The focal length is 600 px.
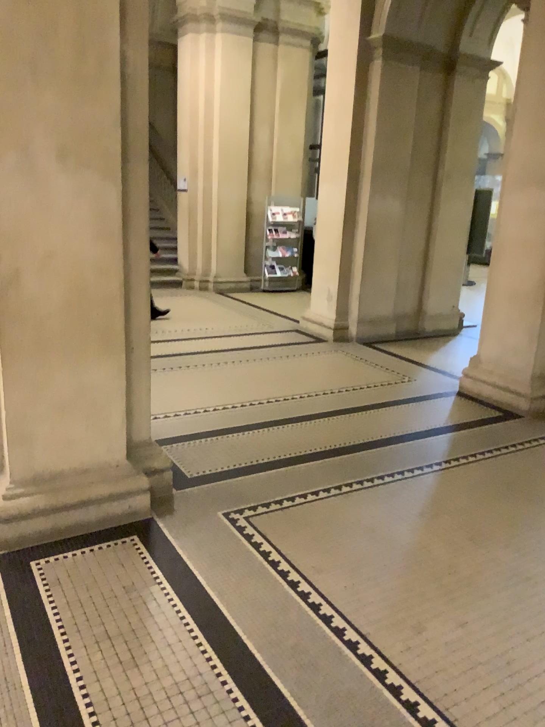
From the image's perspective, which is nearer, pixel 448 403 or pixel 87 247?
pixel 87 247

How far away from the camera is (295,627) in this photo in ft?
7.50

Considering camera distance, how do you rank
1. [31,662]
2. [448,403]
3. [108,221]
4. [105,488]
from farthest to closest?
[448,403] > [105,488] > [108,221] > [31,662]

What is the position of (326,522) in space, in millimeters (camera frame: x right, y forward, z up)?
(280, 3066, -851)

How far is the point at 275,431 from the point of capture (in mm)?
4215

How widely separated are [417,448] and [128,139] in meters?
2.63

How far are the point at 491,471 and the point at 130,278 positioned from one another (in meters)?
2.48

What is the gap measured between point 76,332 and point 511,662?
219cm

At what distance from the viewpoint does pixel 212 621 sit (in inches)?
90.1

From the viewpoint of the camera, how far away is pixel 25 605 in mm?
2324

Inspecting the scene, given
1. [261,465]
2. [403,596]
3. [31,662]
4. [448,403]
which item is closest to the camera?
[31,662]

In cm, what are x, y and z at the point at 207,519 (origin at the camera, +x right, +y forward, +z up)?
(-32, 303, -83)

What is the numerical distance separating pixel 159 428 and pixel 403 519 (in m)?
1.81

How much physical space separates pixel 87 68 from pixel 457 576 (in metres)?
2.68

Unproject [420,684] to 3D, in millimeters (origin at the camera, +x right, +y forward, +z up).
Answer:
(509, 2061, -1126)

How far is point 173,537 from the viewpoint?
9.35 ft

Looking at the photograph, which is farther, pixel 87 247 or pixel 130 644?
pixel 87 247

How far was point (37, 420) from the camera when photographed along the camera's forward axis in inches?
107

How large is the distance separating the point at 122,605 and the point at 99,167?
1.81 meters

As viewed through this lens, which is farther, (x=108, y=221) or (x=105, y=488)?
(x=105, y=488)

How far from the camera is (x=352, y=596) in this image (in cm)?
248

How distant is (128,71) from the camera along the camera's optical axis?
2615 millimetres

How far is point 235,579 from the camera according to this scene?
256 centimetres
